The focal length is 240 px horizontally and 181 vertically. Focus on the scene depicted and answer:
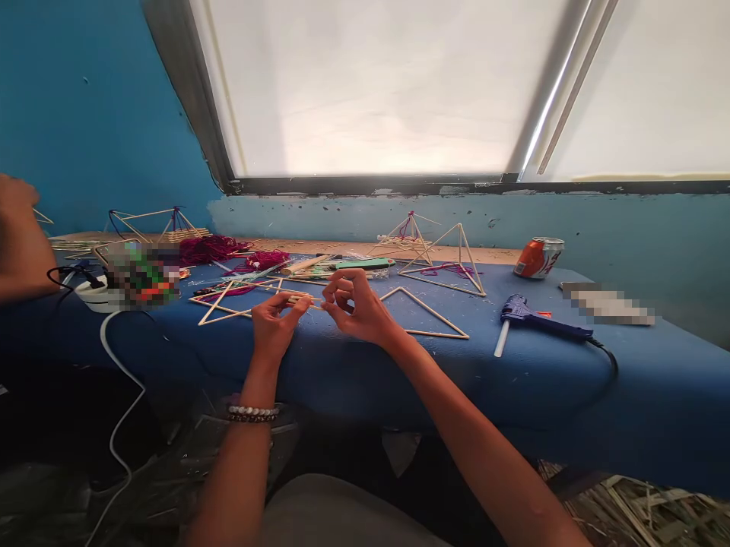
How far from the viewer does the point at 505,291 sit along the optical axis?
0.533m

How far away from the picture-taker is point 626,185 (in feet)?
2.416

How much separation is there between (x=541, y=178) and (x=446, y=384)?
815 millimetres

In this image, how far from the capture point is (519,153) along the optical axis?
2.380ft

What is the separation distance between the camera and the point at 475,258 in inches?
29.22

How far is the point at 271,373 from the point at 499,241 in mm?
884

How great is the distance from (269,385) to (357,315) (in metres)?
0.172

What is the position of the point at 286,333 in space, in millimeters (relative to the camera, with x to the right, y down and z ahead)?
(-105, 105, 311)

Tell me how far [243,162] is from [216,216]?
30.6 cm

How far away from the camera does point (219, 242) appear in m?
0.697

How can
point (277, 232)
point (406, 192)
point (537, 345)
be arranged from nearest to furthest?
1. point (537, 345)
2. point (406, 192)
3. point (277, 232)

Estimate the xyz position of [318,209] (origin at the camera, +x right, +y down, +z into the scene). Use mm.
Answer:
(-172, -310, 872)

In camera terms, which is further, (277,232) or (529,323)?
(277,232)

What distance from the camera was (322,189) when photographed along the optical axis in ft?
2.736

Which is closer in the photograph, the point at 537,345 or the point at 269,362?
the point at 269,362

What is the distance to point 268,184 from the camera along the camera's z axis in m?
0.851

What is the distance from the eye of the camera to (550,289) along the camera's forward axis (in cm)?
55.0

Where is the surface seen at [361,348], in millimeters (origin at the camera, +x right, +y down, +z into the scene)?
(-8, 162, 396)

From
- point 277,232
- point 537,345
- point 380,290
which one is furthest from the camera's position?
point 277,232

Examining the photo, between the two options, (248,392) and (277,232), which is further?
(277,232)

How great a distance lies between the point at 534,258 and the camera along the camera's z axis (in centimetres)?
57.4

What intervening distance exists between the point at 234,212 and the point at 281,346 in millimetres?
874

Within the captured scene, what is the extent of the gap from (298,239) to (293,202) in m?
0.188
